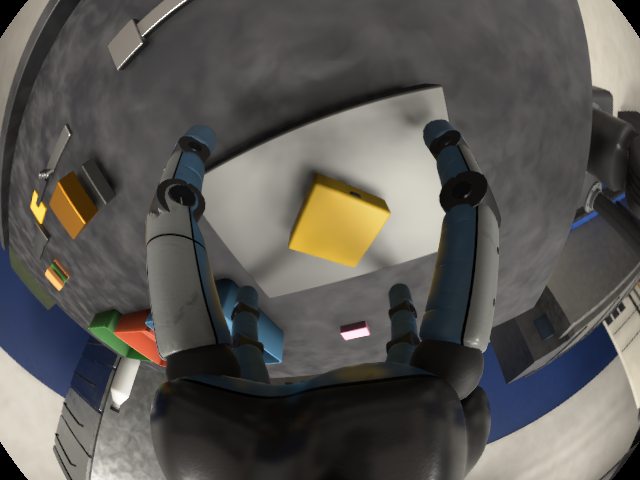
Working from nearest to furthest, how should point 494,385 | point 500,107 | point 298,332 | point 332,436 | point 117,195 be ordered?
point 332,436 < point 500,107 < point 117,195 < point 298,332 < point 494,385

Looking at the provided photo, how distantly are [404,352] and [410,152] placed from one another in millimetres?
116

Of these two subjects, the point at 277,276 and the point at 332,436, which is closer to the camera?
the point at 332,436

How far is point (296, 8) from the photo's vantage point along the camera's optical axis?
0.304 feet

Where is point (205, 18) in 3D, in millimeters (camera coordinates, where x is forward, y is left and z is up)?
(90, 80, 154)

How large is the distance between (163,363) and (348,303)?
0.442 meters

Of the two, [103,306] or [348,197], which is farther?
[103,306]

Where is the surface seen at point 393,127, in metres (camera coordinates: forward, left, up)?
(0.115, -0.042, 0.065)

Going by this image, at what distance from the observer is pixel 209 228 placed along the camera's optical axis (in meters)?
0.202

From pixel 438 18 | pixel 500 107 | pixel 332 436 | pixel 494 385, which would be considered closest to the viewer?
pixel 332 436

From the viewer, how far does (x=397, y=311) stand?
15.1 centimetres

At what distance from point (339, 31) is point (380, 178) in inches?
4.16

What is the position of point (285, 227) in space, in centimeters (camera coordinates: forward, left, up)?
(15.9, 2.4, 0.9)

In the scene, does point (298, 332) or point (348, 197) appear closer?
point (348, 197)

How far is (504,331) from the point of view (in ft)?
4.078

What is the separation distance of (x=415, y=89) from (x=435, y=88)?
0.041 feet

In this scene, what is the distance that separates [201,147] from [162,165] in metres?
0.119

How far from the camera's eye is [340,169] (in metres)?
0.133

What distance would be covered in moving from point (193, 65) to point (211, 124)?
50mm

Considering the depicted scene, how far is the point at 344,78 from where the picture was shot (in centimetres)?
12.6

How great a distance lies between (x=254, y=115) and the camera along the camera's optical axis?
141 mm

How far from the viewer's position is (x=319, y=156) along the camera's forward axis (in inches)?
5.02

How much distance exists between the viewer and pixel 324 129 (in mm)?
117
